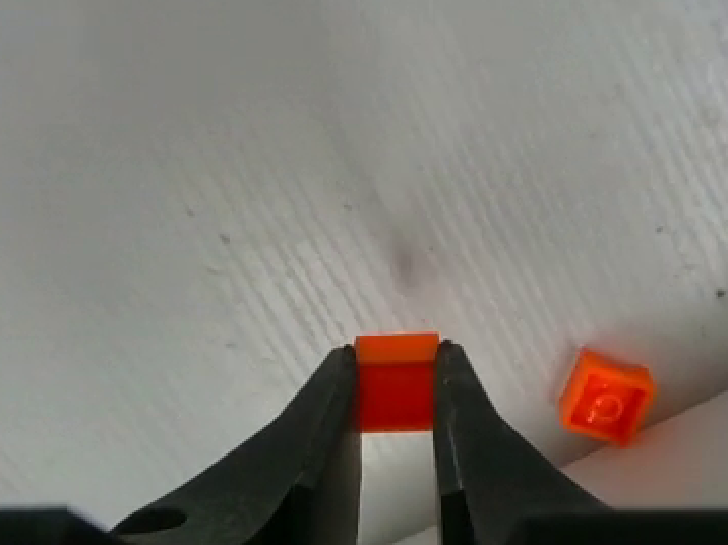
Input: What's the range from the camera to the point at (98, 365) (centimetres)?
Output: 19.1cm
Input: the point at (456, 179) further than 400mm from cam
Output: no
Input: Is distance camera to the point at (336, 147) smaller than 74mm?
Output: no
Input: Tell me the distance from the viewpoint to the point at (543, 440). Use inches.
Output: 7.1in
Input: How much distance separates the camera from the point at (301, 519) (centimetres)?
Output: 7.6cm
